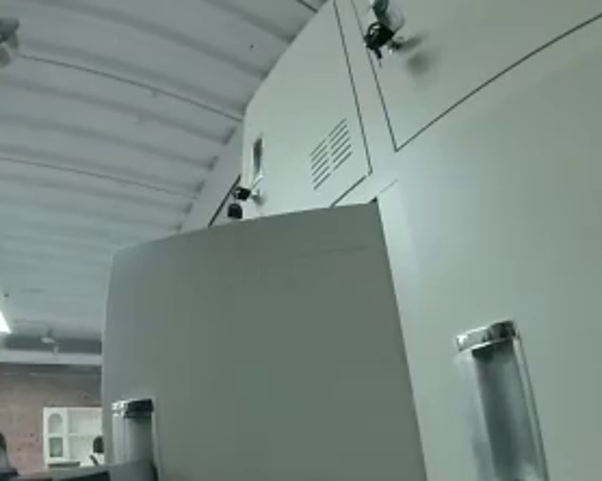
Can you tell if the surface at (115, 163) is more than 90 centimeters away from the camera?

yes

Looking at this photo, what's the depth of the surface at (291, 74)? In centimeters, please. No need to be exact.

~59 centimeters

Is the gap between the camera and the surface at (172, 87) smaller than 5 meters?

yes

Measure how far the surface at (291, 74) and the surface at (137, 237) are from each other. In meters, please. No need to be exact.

~2.63 meters

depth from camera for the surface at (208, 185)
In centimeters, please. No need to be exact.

~242 centimeters

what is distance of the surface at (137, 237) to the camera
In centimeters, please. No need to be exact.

~284 centimeters

